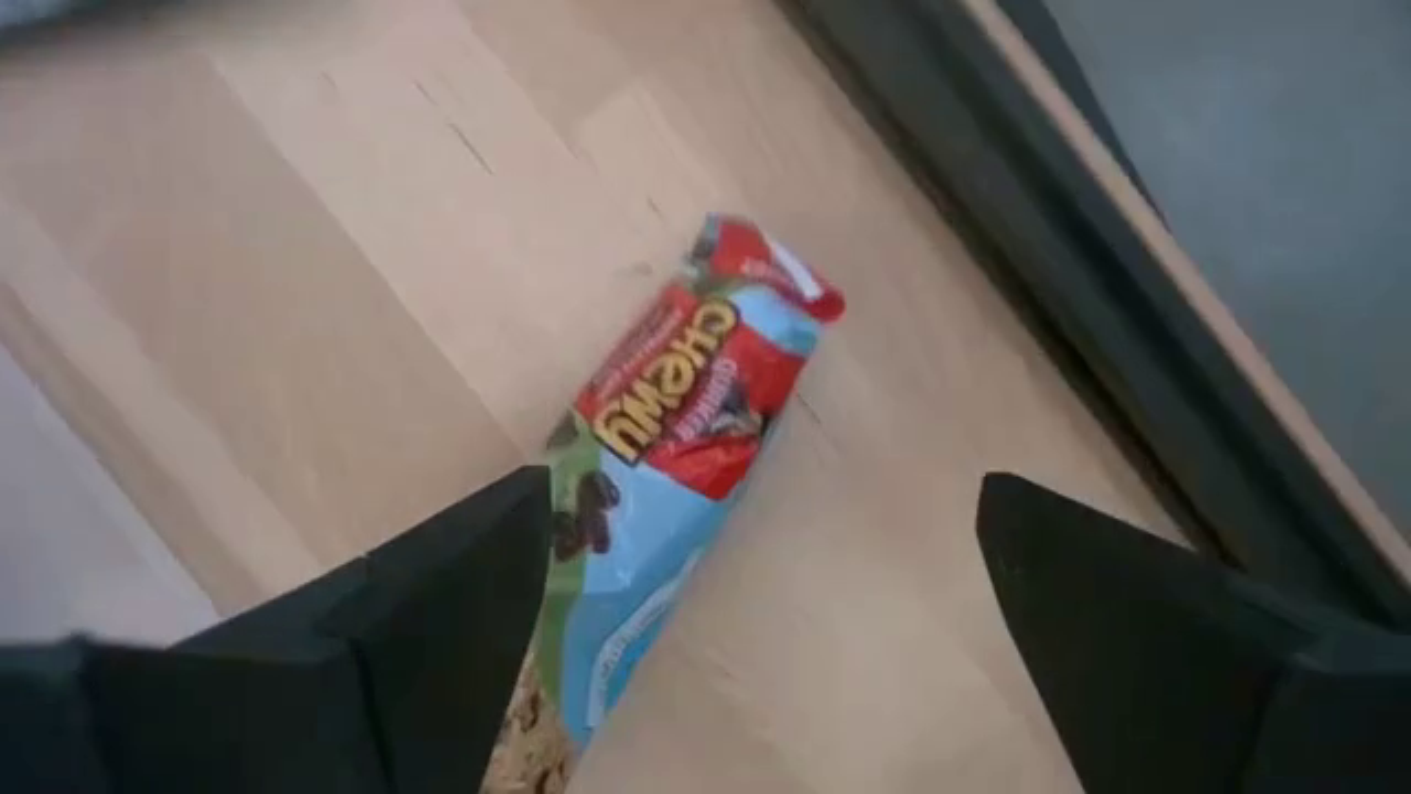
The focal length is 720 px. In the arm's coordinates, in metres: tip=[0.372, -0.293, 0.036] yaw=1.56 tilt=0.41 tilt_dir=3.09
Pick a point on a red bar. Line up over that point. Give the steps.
Red bar: at (688, 415)
Going straight down, the gripper lands at: (752, 490)
Gap right in the picture ≈ -0.013 m
Gap up in the picture ≈ 0.015 m
Picture right, in the arm's axes = (cos(yaw), sin(yaw)) = (cos(1.56), sin(1.56)) = (0.011, 1.000)
Picture up, in the arm's axes = (-sin(yaw), cos(yaw)) = (-1.000, 0.011)
Move = gap right × picture right + gap up × picture up = -0.013 × (0.011, 1.000) + 0.015 × (-1.000, 0.011) = (-0.015, -0.013) m
Goal = tip + move = (0.372, -0.293) + (-0.015, -0.013) = (0.357, -0.306) m
Distance to move = √((-0.015)² + (-0.013)²) = 0.01985 m
Already lined up (within 0.02 m)? 0.01985 < 0.02, so yes
